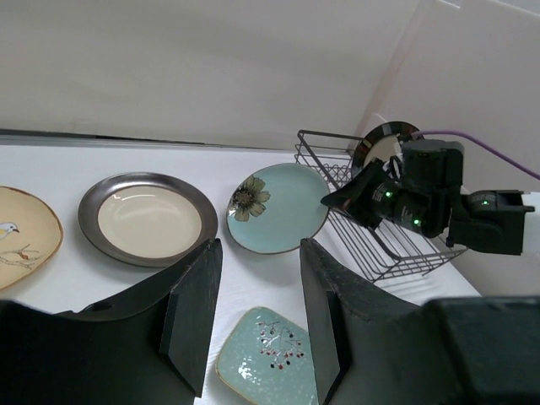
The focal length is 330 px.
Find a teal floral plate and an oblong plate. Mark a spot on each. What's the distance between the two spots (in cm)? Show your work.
Teal floral plate: pixel (276, 210), depth ≈ 61.1 cm
Oblong plate: pixel (110, 190), depth ≈ 56.9 cm
Offset across the image ≈ 29.1 cm
Depth offset = 61.1 − 56.9 = 4.2 cm
Total distance = √(offset across the image² + depth offset²) = √(29.1² + 4.2²) = 29.4 cm
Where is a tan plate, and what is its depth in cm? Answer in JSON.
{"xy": [30, 227], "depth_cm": 46.8}
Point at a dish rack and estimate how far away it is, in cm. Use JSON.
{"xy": [377, 261], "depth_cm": 70.1}
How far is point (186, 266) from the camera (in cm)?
10.6
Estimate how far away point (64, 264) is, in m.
0.46
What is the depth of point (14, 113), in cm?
60.6
